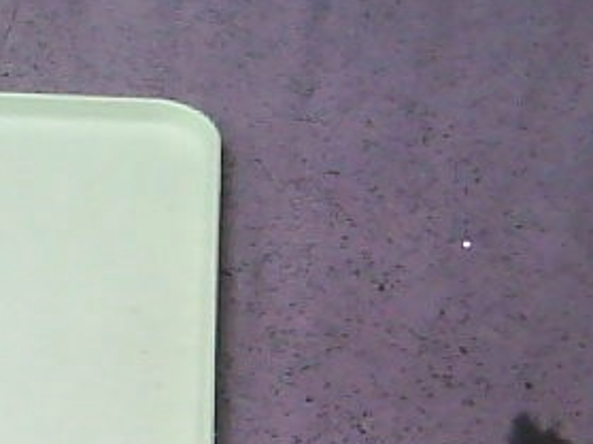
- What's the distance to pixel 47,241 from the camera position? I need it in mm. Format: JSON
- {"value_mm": 434}
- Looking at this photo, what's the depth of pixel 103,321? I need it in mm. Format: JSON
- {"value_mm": 400}
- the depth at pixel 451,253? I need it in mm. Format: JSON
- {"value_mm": 452}
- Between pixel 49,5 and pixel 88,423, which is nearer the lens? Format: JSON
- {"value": "pixel 88,423"}
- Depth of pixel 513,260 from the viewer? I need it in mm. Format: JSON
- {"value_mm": 453}
